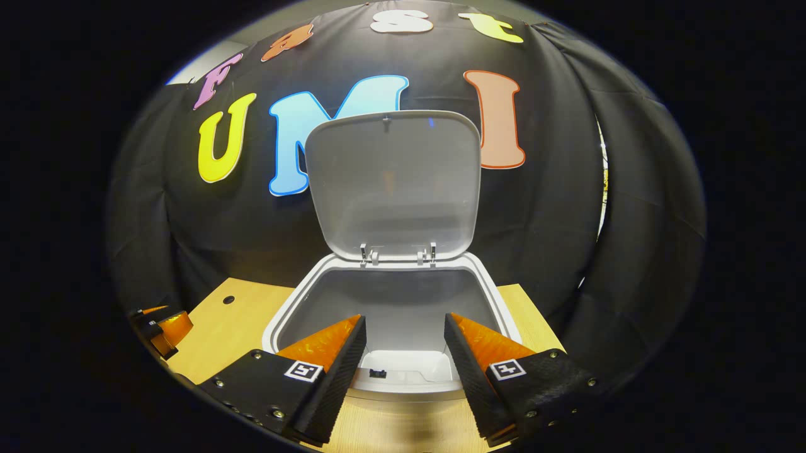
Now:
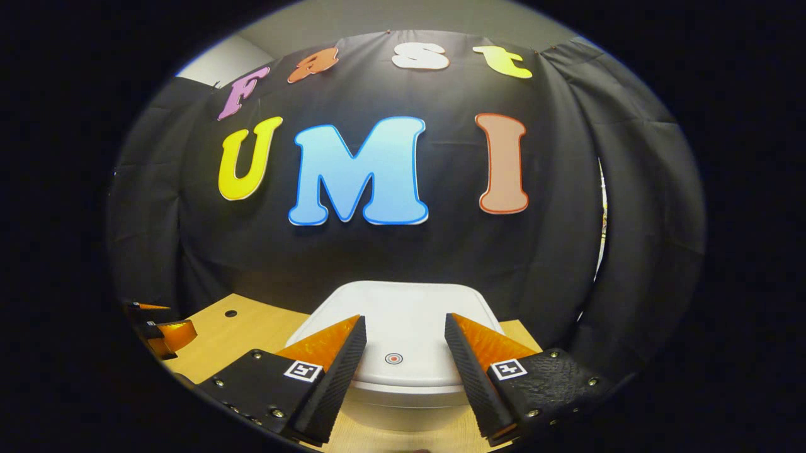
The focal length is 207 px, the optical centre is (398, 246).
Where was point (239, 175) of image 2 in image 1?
[217, 156]
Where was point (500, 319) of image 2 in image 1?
[499, 284]
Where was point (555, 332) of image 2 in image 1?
[556, 297]
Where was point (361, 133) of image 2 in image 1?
[339, 96]
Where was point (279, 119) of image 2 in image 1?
[253, 95]
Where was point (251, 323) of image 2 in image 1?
[249, 307]
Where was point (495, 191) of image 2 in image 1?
[488, 146]
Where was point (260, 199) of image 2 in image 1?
[240, 177]
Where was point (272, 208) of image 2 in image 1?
[252, 184]
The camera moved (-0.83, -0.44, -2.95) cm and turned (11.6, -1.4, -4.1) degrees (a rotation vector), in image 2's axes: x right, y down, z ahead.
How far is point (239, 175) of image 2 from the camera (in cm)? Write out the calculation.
Same point in image 1: (217, 156)
Lens distortion: too large to triangulate
Depth ≈ 47.2 cm
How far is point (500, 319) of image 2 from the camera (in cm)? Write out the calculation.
Same point in image 1: (499, 284)
Lens distortion: too large to triangulate
Depth ≈ 57.7 cm
